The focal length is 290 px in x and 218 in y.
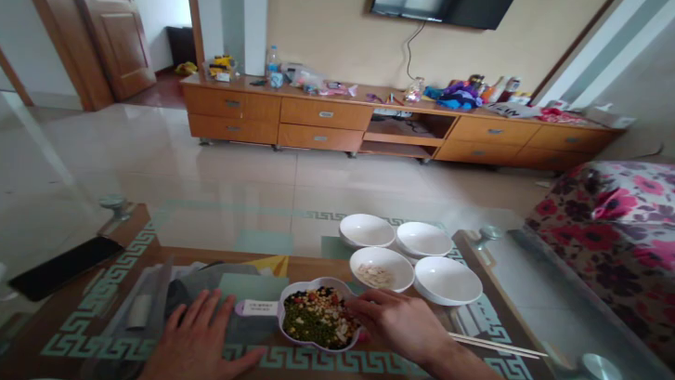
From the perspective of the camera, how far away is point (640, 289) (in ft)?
3.15

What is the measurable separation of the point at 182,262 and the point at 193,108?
1.18 metres

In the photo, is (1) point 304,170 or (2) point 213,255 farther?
(1) point 304,170

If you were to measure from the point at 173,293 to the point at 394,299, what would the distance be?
0.55m

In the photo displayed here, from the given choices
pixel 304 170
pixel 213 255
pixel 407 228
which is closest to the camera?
pixel 407 228

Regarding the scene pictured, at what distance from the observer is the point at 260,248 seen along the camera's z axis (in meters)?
0.63

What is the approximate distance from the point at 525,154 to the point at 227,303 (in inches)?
89.60

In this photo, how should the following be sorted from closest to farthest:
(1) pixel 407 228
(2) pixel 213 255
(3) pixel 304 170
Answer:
(1) pixel 407 228 → (2) pixel 213 255 → (3) pixel 304 170

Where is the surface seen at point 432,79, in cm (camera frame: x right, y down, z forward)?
(64.8, -101.6, 214.1)

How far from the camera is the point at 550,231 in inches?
50.86

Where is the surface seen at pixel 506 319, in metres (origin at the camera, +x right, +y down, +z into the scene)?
(0.374, 0.384, 0.667)

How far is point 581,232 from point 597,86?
5.952 ft

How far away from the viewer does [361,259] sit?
0.56 m

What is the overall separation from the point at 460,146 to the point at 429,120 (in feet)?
1.60

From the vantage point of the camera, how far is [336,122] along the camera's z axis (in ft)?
5.69

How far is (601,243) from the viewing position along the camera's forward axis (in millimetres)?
1070

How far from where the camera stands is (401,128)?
2175 mm

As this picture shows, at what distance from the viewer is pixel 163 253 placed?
36.69 inches

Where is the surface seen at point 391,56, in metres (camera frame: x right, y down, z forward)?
(0.334, -1.150, 1.983)

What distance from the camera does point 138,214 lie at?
0.73 meters

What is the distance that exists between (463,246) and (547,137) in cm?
166.5

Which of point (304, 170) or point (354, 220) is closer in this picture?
point (354, 220)
